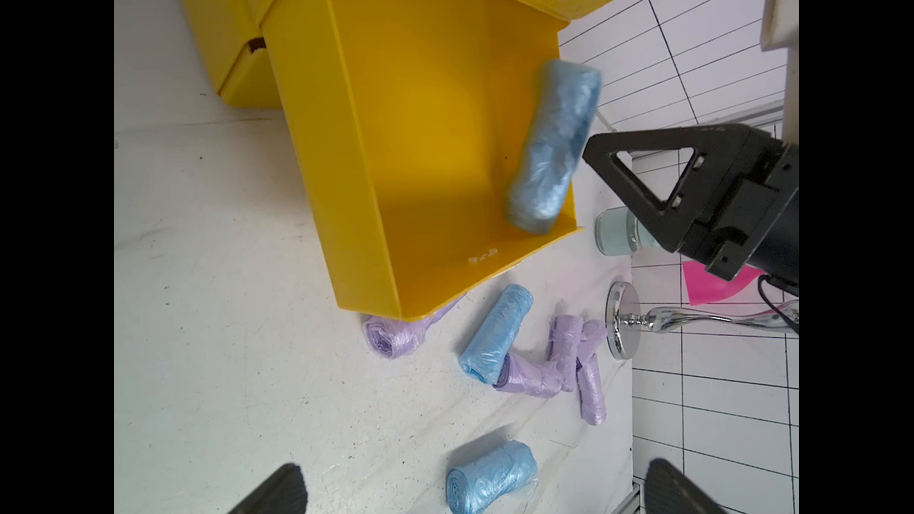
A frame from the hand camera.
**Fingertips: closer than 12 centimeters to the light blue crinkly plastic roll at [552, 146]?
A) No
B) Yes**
A)

